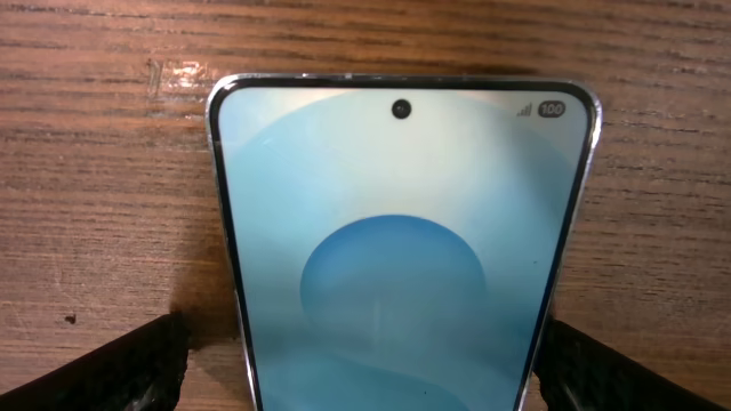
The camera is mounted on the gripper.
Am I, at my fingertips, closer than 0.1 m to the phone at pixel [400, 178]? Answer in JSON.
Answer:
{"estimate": true}
